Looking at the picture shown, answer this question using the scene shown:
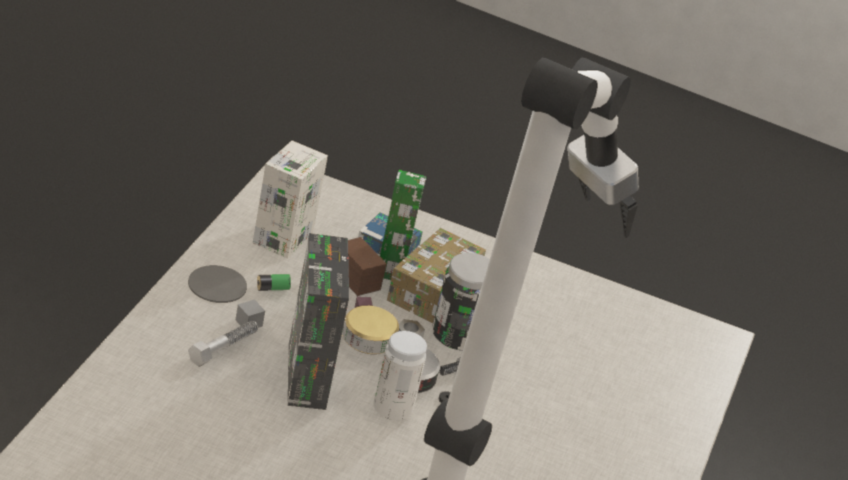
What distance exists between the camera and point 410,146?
4833 mm

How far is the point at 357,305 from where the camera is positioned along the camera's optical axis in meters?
2.863

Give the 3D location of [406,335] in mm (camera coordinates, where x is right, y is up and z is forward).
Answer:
(-25, -139, 2642)

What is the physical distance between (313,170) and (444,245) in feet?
0.814

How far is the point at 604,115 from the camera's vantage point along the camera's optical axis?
2477mm

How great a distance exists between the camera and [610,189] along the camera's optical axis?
2.568 metres

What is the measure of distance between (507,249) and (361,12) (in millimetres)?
3204

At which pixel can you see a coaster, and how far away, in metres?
[217, 284], 2.863 metres

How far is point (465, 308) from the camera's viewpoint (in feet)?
9.168

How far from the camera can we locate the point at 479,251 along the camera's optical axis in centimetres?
296.3

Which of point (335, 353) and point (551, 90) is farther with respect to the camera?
point (335, 353)

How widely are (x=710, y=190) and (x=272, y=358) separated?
7.984ft

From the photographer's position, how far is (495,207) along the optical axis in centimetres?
466.9

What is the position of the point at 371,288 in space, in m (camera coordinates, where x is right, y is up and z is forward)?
(-0.085, -0.078, 2.921)

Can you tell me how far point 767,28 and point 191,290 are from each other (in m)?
2.786

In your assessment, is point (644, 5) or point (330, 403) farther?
point (644, 5)

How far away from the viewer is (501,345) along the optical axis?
2359mm

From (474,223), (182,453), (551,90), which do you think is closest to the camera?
(551,90)
